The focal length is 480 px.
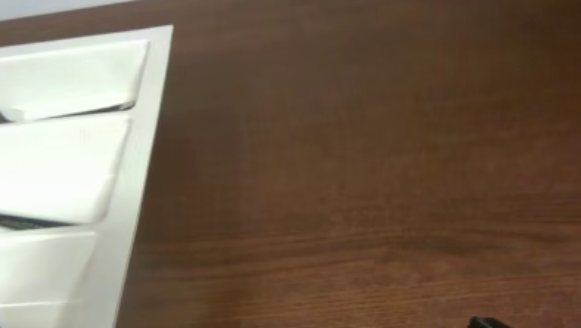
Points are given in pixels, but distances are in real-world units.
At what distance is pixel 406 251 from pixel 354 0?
333 mm

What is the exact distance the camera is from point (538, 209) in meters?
0.306

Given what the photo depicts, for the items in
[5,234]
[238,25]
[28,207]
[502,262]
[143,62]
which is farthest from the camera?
[238,25]

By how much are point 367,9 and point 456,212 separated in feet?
0.923

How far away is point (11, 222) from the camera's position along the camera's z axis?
0.305 metres

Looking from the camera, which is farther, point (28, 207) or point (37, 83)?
point (37, 83)

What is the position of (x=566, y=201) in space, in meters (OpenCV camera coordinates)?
(0.164, 0.023, 0.309)

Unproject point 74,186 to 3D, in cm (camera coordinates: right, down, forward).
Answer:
(-15.7, 1.7, 33.2)

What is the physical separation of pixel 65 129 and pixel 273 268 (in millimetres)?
171

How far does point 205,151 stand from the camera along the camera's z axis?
35.7 cm

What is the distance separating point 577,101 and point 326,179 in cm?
20.1

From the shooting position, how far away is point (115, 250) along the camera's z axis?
222 mm

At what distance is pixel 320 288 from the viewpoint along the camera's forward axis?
268 millimetres

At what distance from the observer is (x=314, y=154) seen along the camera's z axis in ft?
1.146

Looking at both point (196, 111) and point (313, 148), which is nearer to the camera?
point (313, 148)

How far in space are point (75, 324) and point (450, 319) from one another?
181mm

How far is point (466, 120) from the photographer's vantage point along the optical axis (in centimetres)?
37.0

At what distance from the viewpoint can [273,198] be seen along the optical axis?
31.8cm

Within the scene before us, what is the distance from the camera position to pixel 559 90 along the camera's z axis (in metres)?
0.390

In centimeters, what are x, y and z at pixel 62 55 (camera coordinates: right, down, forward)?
(-19.2, -9.1, 38.1)

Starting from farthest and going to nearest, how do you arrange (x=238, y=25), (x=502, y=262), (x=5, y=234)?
(x=238, y=25), (x=502, y=262), (x=5, y=234)

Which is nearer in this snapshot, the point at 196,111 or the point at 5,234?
the point at 5,234

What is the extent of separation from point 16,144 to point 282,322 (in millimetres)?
221
